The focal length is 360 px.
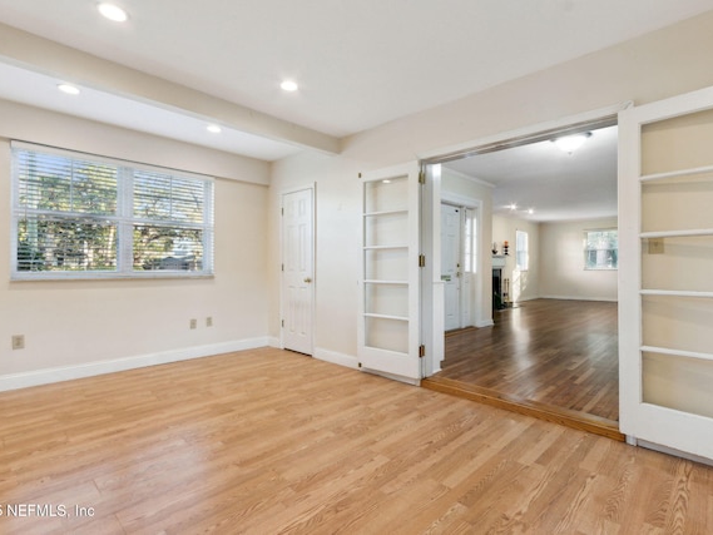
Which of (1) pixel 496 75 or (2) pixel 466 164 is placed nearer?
(1) pixel 496 75

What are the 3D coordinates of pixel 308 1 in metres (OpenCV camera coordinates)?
(-0.27, -1.51, 2.05)

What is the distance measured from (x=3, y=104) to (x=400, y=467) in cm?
455

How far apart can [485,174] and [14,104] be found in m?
6.04

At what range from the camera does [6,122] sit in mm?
3317

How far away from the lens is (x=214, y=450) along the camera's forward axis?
2244 mm

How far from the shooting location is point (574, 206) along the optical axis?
9154 millimetres

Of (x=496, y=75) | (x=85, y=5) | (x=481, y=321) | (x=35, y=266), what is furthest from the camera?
(x=481, y=321)

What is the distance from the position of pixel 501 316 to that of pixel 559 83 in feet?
20.9

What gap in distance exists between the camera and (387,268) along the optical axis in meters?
3.84

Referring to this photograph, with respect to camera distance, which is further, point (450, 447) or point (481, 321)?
point (481, 321)

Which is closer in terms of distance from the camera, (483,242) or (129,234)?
(129,234)

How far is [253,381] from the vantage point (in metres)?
3.61

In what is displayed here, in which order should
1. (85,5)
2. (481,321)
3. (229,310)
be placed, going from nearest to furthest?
(85,5), (229,310), (481,321)

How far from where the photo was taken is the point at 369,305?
3.96 metres

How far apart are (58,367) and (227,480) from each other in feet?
9.36

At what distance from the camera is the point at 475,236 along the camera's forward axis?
22.2 feet

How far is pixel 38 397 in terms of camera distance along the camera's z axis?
315 centimetres

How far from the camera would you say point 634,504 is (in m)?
1.73

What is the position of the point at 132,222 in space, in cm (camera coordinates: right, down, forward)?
(-259, -52, 416)

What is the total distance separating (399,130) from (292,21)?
1.69m

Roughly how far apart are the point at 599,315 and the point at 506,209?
11.1 ft

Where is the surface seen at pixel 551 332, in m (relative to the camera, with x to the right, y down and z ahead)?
(3.34, 1.11, 6.13)
